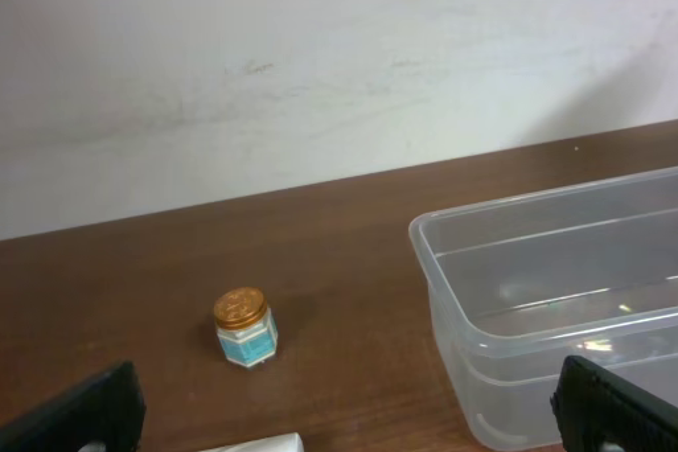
A person stands in front of the camera, facing it. Which of their hands, right or left, is farther from the container at pixel (611, 270)?
(1) left
(2) right
2
Which way must the camera pan, right or left, for the container at pixel (611, 270) to arrive at the middle of the frame?
(1) left
(2) right
2
